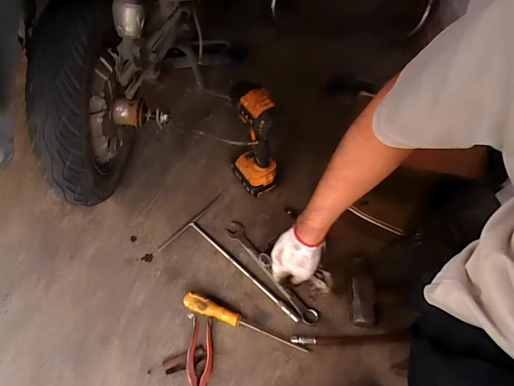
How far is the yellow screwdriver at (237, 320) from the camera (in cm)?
56.4
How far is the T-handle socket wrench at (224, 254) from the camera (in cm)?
63.3
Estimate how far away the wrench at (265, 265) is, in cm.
63.1
